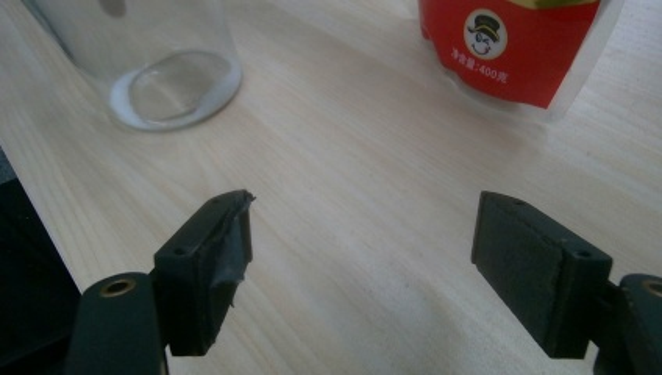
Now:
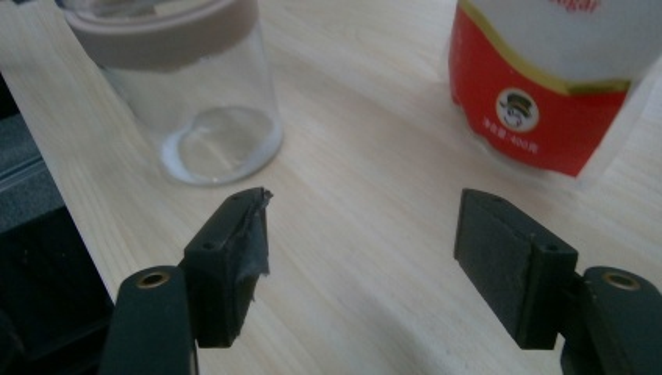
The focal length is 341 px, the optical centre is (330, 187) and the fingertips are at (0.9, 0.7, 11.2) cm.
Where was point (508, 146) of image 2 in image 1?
[477, 78]
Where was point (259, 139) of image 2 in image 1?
[216, 81]
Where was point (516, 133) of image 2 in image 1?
[484, 61]
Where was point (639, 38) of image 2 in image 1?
out of view
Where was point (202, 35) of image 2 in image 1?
out of view
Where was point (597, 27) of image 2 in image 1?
out of view
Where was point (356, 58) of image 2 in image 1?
out of view
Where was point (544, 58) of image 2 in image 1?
out of view
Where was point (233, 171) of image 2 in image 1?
[188, 114]
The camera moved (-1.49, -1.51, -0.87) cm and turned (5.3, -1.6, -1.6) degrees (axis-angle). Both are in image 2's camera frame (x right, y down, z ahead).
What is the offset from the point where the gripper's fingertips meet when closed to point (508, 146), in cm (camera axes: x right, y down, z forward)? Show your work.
In image 1: (477, 78)
Lens distortion: small
Without the rotation = (477, 78) rotated by (-5.3, 1.6, 1.6) degrees = (487, 115)
Parallax in y = 115 - 146 = -31 px
Pixels from centre = 115 - 187 = -72 px
Depth = (focal length * move down - pixels from centre * move ahead) / parallax = (341 * (-1.51) - (-72) * (-0.87)) / (-31) = (-514.91 - 62.64) / (-31) = -577.55 / (-31) = 18.6 cm
Right of the camera = (x - centre x) * depth / focal length = (508 - 330) * 18.6 / 341 = 9.7 cm
Down from the camera = (y - centre y) * depth / focal length = (146 - 187) * 18.6 / 341 = -2.2 cm
From the fingertips = (right, down, depth) - fingertips = (9.7, -2.2, 18.6) - (0.9, 0.7, 11.2) = (8.8, -2.9, 7.4) cm
Between the fingers? no
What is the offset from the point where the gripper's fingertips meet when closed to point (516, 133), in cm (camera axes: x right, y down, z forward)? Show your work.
In image 1: (484, 61)
Lens distortion: small
Without the rotation = (484, 61) rotated by (-5.3, 1.6, 1.6) degrees = (494, 99)
Parallax in y = 99 - 133 = -34 px
Pixels from centre = 99 - 187 = -88 px
Depth = (focal length * move down - pixels from centre * move ahead) / parallax = (341 * (-1.51) - (-88) * (-0.87)) / (-34) = (-514.91 - 76.56) / (-34) = -591.47 / (-34) = 17.4 cm
Right of the camera = (x - centre x) * depth / focal length = (516 - 330) * 17.4 / 341 = 9.5 cm
Down from the camera = (y - centre y) * depth / focal length = (133 - 187) * 17.4 / 341 = -2.8 cm
From the fingertips = (right, down, depth) - fingertips = (9.5, -2.8, 17.4) - (0.9, 0.7, 11.2) = (8.6, -3.5, 6.2) cm
Between the fingers? no
